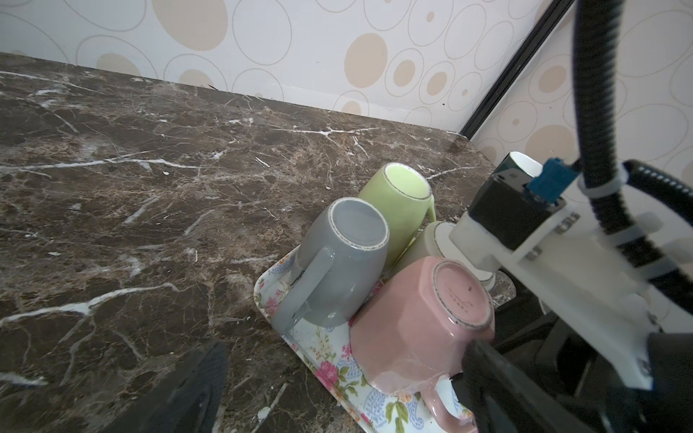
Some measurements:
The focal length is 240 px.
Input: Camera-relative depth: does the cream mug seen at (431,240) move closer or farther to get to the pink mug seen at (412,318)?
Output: closer
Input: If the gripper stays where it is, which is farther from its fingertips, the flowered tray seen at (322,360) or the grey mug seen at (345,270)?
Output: the flowered tray
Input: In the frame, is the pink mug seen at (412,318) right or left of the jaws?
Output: right
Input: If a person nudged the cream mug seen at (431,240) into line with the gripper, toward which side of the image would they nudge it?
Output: left
